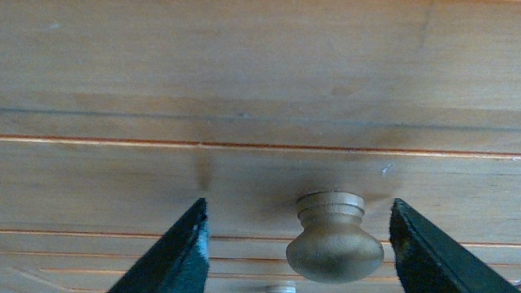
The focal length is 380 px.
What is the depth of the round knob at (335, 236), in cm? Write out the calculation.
True span ≈ 2.4 cm
Opposite edges: (335, 191), (335, 283)
Span in pixels = 283 - 191 = 92 px
Distance from the camera = focal length × true span / span in pixels = 380 × 2.4 / 92 = 9.9 cm
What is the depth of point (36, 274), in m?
0.210
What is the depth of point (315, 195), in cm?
9.9
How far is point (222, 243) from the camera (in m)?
0.142
